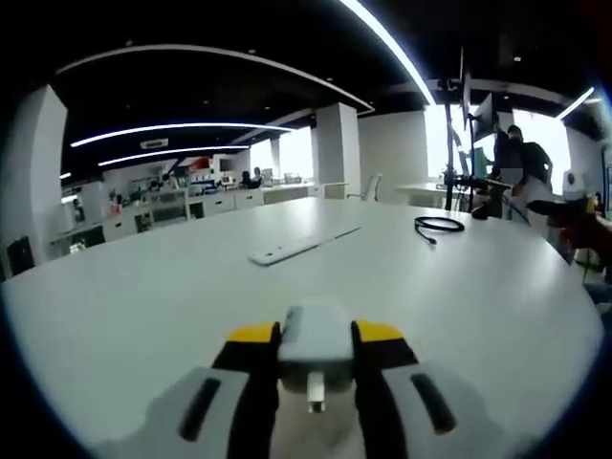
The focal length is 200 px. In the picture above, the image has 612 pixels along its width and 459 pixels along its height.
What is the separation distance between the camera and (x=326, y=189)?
386.6cm

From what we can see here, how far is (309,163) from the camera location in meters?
6.339

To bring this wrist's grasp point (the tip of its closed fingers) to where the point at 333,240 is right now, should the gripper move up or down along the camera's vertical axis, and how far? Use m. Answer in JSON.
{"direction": "up", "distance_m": 0.033}

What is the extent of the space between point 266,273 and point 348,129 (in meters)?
4.763

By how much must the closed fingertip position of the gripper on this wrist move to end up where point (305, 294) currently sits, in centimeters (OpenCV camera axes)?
(-0.4, 2.3, 11.4)

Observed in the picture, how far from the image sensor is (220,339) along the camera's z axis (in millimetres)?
158

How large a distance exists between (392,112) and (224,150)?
5.642 metres

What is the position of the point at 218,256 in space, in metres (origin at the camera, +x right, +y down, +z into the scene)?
(-0.175, 0.046, 0.359)

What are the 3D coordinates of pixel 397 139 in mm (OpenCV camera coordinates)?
(2260, -2433, 4614)

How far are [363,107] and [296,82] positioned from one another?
6.955 ft

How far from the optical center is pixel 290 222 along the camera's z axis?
23.73 inches

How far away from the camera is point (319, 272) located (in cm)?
29.1

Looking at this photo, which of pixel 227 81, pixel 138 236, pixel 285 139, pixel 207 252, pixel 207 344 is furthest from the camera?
pixel 285 139

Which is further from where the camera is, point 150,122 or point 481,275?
point 150,122

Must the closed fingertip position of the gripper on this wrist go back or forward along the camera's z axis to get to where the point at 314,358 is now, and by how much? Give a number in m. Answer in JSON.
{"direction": "back", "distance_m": 0.052}

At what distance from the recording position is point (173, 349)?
0.135 m

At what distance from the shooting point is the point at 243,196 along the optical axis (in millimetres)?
2312

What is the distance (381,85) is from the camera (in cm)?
326.8

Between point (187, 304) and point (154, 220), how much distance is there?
74.94 inches

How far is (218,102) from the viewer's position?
3.417 m

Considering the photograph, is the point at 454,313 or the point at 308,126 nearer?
the point at 454,313

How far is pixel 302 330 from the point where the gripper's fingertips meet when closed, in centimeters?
3.6

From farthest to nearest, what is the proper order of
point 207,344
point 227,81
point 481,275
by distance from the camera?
point 227,81 > point 481,275 > point 207,344

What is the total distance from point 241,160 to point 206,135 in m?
1.710

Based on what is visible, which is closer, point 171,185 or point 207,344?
point 207,344

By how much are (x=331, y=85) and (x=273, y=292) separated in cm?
414.5

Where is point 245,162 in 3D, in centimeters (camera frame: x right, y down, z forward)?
(-235.5, -252.6, 681.0)
